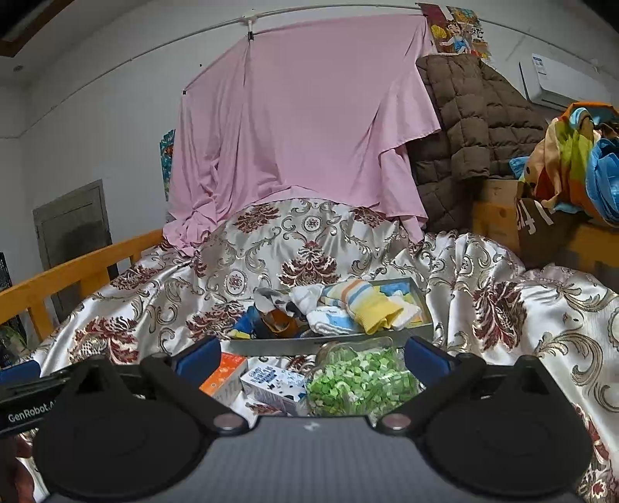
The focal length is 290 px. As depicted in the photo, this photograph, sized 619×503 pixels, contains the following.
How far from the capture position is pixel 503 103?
69.8 centimetres

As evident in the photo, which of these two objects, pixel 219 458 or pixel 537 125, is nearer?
pixel 219 458

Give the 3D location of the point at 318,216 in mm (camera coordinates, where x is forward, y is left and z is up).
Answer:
(890, -15, 165)

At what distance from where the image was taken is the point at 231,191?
1.220 meters

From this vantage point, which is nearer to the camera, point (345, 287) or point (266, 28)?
point (345, 287)

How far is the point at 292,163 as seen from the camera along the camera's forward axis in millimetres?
1173

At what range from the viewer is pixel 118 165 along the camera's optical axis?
1307 mm

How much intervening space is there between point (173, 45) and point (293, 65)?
2.480 feet

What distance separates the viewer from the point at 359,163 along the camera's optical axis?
1171 millimetres

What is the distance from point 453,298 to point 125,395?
0.516 metres

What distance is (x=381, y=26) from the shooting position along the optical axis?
1003 millimetres

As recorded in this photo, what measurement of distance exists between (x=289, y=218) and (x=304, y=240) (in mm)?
110

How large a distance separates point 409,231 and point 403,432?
877 millimetres

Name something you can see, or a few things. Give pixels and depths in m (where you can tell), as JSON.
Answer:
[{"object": "grey tray", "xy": [422, 302]}, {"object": "striped yellow-cuffed sock", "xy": [368, 302], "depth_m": 0.431}]

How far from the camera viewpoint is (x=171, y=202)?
1.253m

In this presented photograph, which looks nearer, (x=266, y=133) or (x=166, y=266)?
(x=166, y=266)

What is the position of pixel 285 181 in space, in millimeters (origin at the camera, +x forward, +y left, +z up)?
(1167, 118, 367)

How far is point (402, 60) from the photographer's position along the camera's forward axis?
3.366 feet
